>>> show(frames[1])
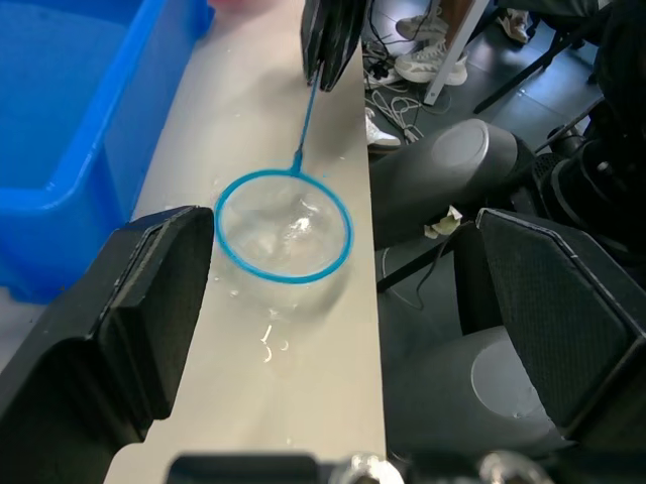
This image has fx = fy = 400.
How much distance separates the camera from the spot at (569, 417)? 6.7 centimeters
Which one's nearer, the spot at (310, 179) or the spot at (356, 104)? the spot at (310, 179)
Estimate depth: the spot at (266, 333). 21.7 centimeters
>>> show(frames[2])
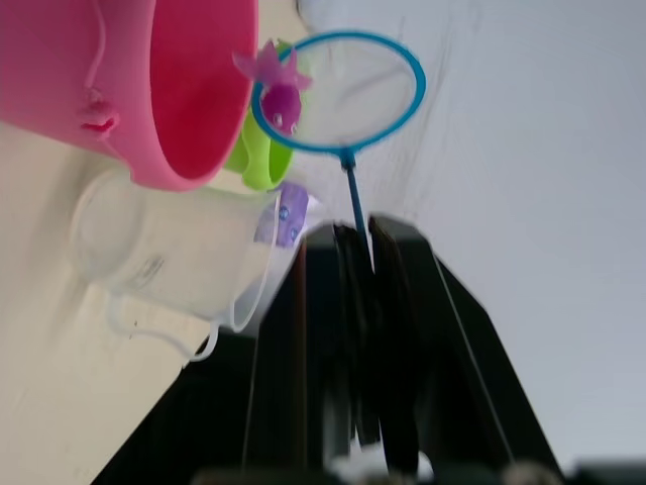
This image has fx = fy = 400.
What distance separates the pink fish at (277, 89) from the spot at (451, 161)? 57.2 centimeters
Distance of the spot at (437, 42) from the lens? 65.9 centimeters
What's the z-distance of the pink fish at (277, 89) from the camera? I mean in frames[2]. 17.3 centimeters
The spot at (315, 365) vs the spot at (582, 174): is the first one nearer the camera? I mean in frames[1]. yep
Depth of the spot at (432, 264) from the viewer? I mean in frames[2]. 6.9 centimeters
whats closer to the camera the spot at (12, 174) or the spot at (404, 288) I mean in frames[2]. the spot at (404, 288)
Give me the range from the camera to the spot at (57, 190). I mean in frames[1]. 14.1 centimeters
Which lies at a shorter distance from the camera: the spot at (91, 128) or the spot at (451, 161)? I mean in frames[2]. the spot at (91, 128)
